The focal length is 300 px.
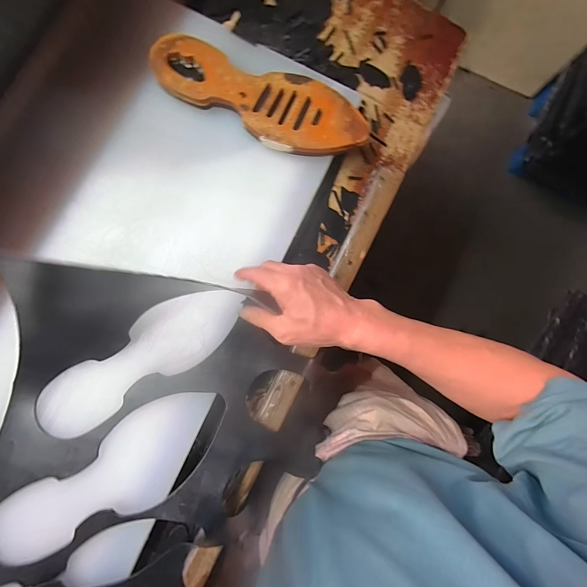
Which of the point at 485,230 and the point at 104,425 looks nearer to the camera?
the point at 104,425

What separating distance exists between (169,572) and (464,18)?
1964 millimetres

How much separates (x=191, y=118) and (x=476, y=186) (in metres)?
1.469

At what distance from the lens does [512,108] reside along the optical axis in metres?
1.300

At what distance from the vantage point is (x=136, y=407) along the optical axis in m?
0.371

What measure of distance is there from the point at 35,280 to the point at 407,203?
1617 millimetres

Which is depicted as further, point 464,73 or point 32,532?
point 464,73

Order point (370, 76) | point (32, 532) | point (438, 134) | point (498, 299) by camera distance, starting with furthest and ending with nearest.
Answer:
point (438, 134)
point (498, 299)
point (370, 76)
point (32, 532)

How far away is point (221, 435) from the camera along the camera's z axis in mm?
365

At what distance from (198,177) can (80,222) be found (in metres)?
0.163

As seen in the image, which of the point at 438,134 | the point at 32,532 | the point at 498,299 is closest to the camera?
the point at 32,532

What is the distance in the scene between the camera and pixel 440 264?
1542mm

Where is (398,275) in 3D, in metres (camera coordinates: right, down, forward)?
(0.570, -0.100, 1.650)

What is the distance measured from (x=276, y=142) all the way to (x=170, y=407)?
36.5 centimetres

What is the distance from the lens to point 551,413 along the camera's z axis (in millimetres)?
253

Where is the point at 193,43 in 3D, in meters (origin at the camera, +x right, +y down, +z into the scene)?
(-0.136, -0.338, 0.412)

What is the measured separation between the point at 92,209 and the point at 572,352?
4.877 ft

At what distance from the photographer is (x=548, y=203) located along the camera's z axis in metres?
1.255

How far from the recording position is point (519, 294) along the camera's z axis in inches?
50.51

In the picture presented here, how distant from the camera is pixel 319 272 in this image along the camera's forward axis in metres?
0.335

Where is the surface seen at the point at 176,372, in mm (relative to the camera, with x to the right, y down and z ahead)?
(-146, 98, 378)

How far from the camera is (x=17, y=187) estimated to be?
0.406 m
